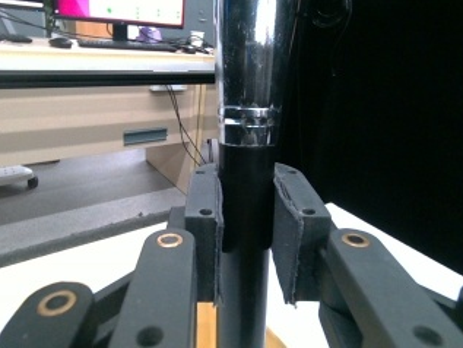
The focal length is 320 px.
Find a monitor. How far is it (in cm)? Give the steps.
Location: (123, 12)
Edge pixels: (59, 19), (183, 19)
Size in pixels = 183 - 59 = 124 px
Physical size ≈ 57.3 cm
Distance from the camera = focal length × physical size / size in pixels = 320 × 57.3 / 124 = 147.9 cm
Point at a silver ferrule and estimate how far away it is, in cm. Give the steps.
Location: (254, 22)
Edge pixels: (216, 71), (285, 71)
Size in pixels = 285 - 216 = 69 px
Physical size ≈ 1.9 cm
Distance from the camera = focal length × physical size / size in pixels = 320 × 1.9 / 69 = 8.8 cm
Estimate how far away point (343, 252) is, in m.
0.066
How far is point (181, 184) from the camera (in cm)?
179.8
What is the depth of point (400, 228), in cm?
120.3
